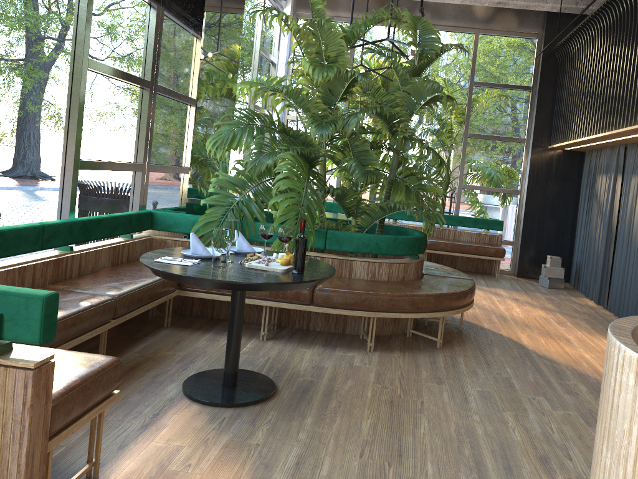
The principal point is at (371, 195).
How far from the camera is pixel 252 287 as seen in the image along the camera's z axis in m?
2.73

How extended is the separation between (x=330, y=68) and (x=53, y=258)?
2.54 meters

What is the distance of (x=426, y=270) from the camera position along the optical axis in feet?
17.5

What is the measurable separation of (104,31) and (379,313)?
9.46 feet

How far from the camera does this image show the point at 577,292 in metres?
7.72

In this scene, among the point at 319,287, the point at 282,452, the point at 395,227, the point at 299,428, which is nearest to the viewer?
the point at 282,452

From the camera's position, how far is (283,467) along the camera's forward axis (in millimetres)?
2458

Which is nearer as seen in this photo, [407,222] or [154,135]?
[154,135]

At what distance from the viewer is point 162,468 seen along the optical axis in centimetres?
235

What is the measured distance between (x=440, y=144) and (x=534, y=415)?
588cm

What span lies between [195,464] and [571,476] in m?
1.74

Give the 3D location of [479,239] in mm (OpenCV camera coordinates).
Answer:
(1679, 685, 8623)

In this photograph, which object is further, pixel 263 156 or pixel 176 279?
pixel 263 156

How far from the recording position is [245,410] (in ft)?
9.80

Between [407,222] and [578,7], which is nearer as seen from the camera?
[578,7]

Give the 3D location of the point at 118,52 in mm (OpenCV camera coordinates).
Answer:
(-1945, -1093, 4247)

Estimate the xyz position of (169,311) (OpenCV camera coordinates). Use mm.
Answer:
(-1562, 899, 4281)

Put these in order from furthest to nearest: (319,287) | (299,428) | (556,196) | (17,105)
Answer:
(556,196)
(319,287)
(17,105)
(299,428)

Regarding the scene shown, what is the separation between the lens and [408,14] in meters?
5.22

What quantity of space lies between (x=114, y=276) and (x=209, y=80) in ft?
6.62

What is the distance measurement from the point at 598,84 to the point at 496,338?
341cm

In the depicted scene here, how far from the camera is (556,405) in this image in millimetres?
3518

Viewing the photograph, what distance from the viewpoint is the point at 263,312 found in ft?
13.7
